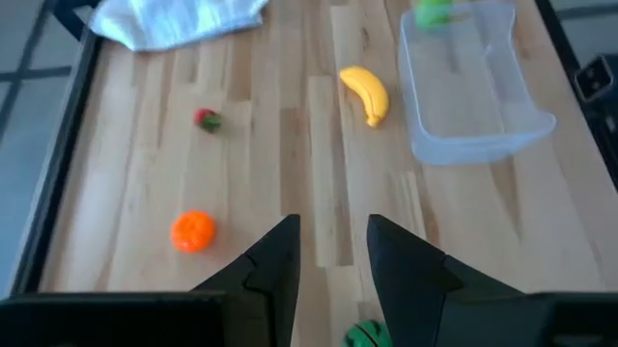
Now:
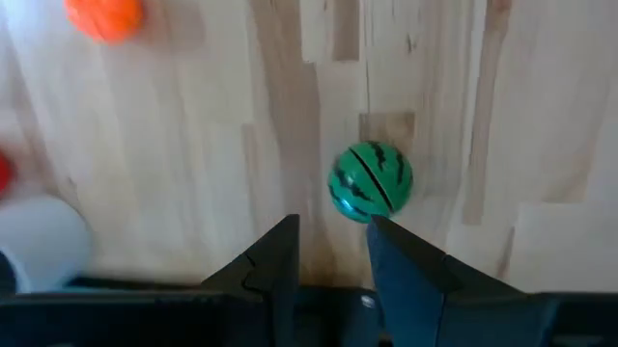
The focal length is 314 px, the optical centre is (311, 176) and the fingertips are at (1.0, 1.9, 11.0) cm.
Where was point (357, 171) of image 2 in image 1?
[363, 340]
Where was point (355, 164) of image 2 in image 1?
[362, 335]
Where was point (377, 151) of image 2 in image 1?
[375, 325]
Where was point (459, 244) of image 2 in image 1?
out of view
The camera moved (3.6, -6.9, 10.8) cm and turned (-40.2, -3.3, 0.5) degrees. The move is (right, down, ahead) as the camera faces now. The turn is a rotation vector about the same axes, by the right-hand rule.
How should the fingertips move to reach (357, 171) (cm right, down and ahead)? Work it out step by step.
Match in image 1: (363, 340)
Lens distortion: small
Without the rotation = (363, 340) rotated by (40.2, 3.3, -0.5) degrees = (377, 106)
Disparity in y = 106 - 171 = -65 px
Pixels from centre = 106 - 176 = -70 px
Depth = (focal length · move down - pixels from centre · move ahead) / disparity = (314 · (-6.9) - (-70) · 10.8) / (-65) = (-2166.6 - (-756)) / (-65) = -1410.6 / (-65) = 21.7 cm
Right of the camera = (x - centre x) · depth / focal length = (357 - 311) · 21.7 / 314 = 3.2 cm
Down from the camera = (y - centre y) · depth / focal length = (171 - 176) · 21.7 / 314 = -0.3 cm
From the fingertips = (right, down, depth) - fingertips = (3.2, -0.3, 21.7) - (1.0, 1.9, 11.0) = (2.2, -2.2, 10.7) cm
Between the fingers? no
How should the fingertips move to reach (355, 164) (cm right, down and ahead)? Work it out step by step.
Match in image 1: (362, 335)
Lens distortion: small
Without the rotation = (362, 335) rotated by (40.2, 3.3, -0.5) degrees = (377, 101)
Disparity in y = 101 - 164 = -63 px
Pixels from centre = 101 - 176 = -75 px
Depth = (focal length · move down - pixels from centre · move ahead) / disparity = (314 · (-6.9) - (-75) · 10.8) / (-63) = (-2166.6 - (-810)) / (-63) = -1356.6 / (-63) = 21.5 cm
Right of the camera = (x - centre x) · depth / focal length = (355 - 311) · 21.5 / 314 = 3.0 cm
Down from the camera = (y - centre y) · depth / focal length = (164 - 176) · 21.5 / 314 = -0.8 cm
From the fingertips = (right, down, depth) - fingertips = (3.0, -0.8, 21.5) - (1.0, 1.9, 11.0) = (2.0, -2.7, 10.5) cm
Between the fingers? no
